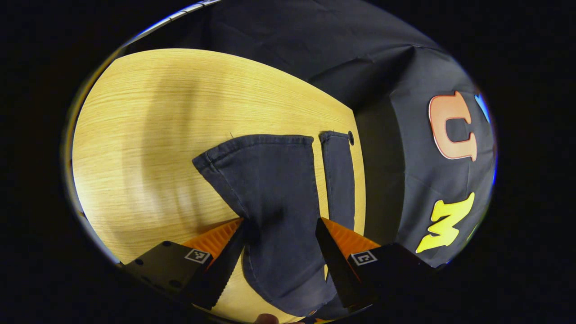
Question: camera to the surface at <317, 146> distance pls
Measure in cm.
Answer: about 27.8 cm

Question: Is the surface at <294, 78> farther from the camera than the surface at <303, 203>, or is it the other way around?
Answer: the surface at <294, 78>

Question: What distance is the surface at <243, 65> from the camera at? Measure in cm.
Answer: about 16.4 cm

